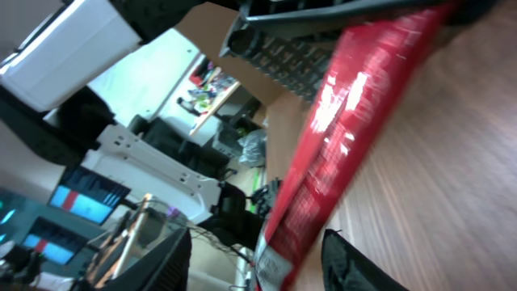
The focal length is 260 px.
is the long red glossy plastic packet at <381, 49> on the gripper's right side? Yep
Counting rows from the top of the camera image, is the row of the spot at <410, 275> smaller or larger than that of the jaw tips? Larger
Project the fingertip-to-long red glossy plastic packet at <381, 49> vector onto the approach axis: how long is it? 0.7 centimetres
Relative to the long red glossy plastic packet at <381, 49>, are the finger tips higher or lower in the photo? Lower
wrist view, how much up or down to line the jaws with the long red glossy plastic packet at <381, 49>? Up: 6.5 centimetres
